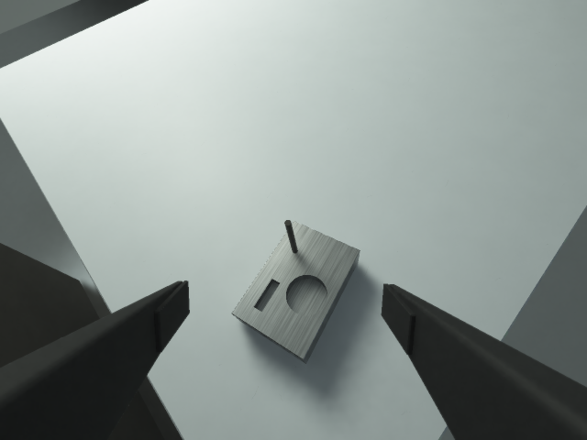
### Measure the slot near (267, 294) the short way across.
1.0 centimeters.

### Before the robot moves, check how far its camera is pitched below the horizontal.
57 deg.

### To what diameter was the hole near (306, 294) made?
4.1 centimeters.

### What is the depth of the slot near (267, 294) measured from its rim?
0.8 centimeters.

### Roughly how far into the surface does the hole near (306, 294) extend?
1.1 centimeters.

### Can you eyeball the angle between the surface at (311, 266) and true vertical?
90 deg.

